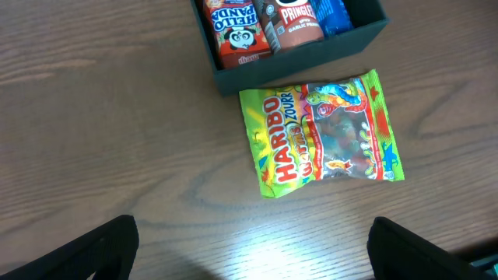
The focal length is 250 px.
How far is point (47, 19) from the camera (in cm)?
35.8
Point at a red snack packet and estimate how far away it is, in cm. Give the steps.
Pixel: (243, 46)
Edges: (215, 35), (257, 20)
Apparent size = sqrt((257 - 215)^2 + (35 - 20)^2) = 45 px
Physical size: about 5.4 cm
Distance = focal length * physical size / apparent size = 250 * 5.4 / 45 = 30.0 cm
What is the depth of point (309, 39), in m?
0.28
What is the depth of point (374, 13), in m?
0.29
